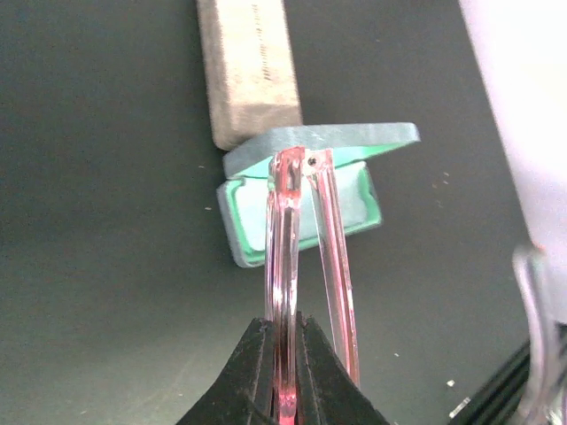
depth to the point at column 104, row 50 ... 23.5 centimeters
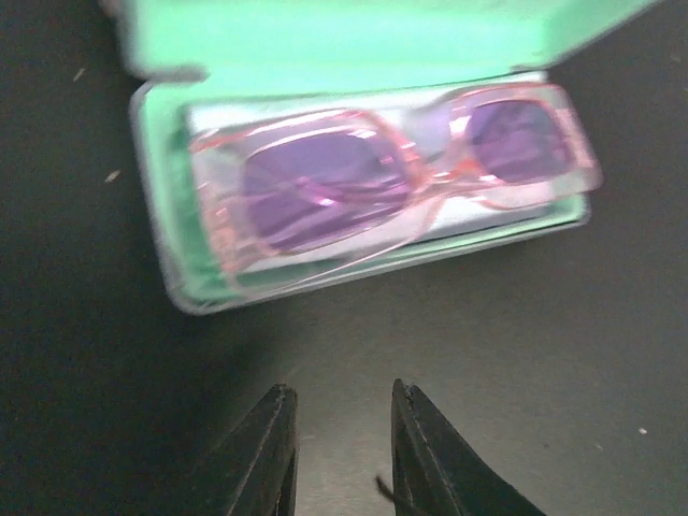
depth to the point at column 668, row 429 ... 19.5 centimeters
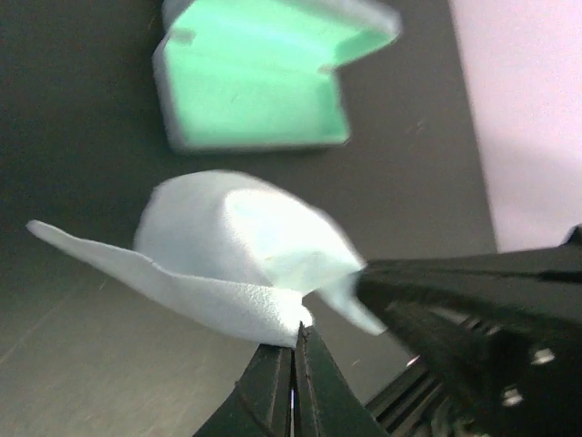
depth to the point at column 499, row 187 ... 65.1 centimeters
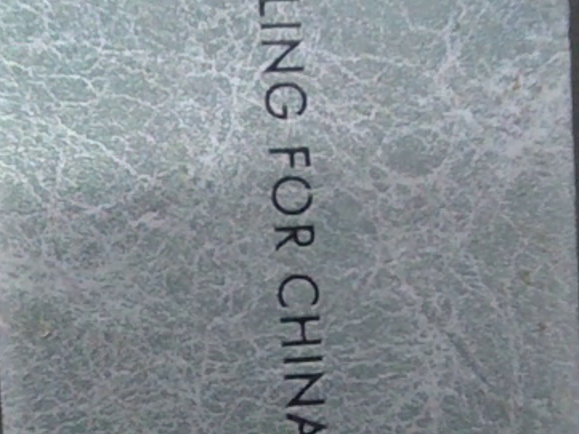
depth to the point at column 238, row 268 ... 6.6 centimeters
